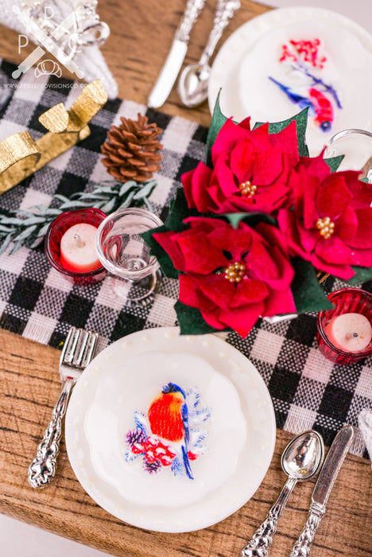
Prompt: How far do you reckon the silver knife at (323,491) is from the dollhouse miniature plate at (170,430), in millimeters?
Response: 20 millimeters

Prompt: If I'm looking through this camera, how far away is the dollhouse miniature plate at (170,430), in millimeters?
Response: 77 millimeters

Prompt: Camera-to-silver knife at (323,491) range, in millimeters?
Response: 80 millimeters

Prompt: What's the camera depth reading for the spot at (215,17), in millimeters?
Response: 90 millimeters

Prompt: What's the camera depth reading for the red votive candle holder at (75,245), in millimeters?
Response: 80 millimeters

Prompt: Find the depth of the spot at (249,424). Give it in millimeters.
Response: 79 millimeters

